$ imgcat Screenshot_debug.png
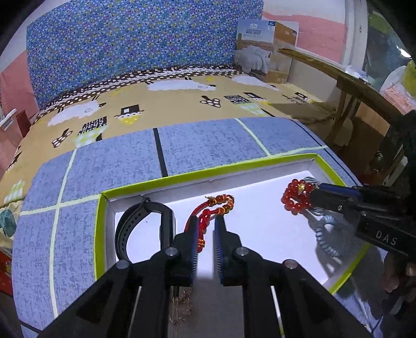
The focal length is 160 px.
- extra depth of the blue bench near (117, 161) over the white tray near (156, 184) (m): 0.06
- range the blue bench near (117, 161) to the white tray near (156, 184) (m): 0.10
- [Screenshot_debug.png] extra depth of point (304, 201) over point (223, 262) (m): 0.08
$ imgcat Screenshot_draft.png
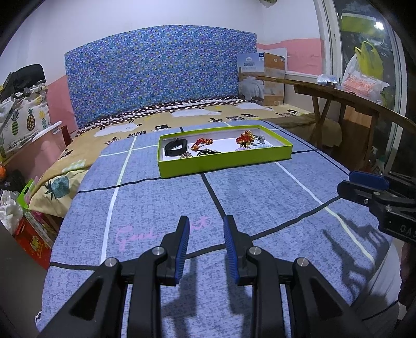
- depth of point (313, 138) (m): 0.79
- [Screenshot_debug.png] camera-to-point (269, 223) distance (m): 0.15
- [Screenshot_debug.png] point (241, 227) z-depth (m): 0.15
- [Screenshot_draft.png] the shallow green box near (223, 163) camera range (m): 0.29
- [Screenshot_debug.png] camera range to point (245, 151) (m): 0.23
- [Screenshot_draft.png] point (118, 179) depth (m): 0.28
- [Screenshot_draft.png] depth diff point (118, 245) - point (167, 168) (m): -0.11
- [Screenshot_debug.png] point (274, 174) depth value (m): 0.19
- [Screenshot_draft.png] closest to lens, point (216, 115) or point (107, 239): point (107, 239)
